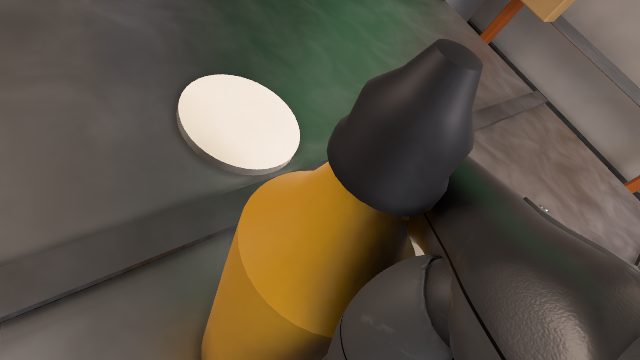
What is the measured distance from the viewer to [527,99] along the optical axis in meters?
0.610

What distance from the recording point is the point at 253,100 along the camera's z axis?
13.12 inches

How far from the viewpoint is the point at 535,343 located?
2.67 inches

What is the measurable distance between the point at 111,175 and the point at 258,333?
0.551 ft

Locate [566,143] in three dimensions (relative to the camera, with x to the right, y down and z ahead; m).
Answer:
(0.379, -0.056, 0.600)

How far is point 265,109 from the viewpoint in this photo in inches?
13.13

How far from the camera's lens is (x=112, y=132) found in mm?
265

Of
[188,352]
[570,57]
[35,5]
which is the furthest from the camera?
[570,57]

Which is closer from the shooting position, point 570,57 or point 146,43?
point 146,43

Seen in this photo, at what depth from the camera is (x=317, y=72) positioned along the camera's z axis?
413 mm

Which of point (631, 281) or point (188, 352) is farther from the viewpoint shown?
point (188, 352)

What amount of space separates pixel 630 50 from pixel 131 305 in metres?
3.091

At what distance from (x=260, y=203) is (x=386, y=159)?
59 millimetres

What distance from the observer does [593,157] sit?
61.6 cm

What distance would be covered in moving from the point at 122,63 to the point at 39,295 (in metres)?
0.187

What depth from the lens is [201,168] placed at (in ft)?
0.921

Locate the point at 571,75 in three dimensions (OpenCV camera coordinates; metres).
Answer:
(1.709, -0.710, 2.651)

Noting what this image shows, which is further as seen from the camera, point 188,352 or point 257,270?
point 188,352

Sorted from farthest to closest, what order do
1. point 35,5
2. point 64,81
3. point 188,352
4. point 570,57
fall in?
point 570,57 → point 35,5 → point 64,81 → point 188,352

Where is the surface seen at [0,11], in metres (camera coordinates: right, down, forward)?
(-0.230, -0.121, 0.281)

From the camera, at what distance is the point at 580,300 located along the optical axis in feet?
0.221

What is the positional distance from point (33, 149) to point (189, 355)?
0.507 feet

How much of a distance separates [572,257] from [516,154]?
1.574 ft
